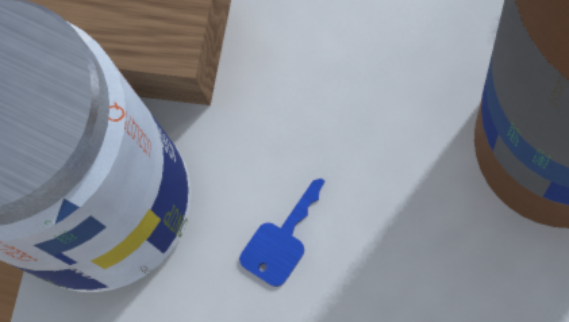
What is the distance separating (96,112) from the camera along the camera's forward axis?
313 millimetres

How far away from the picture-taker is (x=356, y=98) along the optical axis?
1.454 ft

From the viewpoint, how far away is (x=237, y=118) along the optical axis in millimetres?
447

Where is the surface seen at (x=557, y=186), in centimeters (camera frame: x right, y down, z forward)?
(11.0, 1.0, 35.5)

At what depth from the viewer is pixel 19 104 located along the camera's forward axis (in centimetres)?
31.6

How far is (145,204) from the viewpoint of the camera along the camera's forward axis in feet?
1.21

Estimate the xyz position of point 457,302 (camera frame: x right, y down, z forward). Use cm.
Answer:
(7.9, 6.5, 40.7)

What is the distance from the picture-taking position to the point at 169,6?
43.1 cm

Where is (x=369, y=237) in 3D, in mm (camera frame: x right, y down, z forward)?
(40, 36, 421)

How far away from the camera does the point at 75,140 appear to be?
1.015 ft

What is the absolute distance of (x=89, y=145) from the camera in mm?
313

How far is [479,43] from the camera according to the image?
0.44 meters
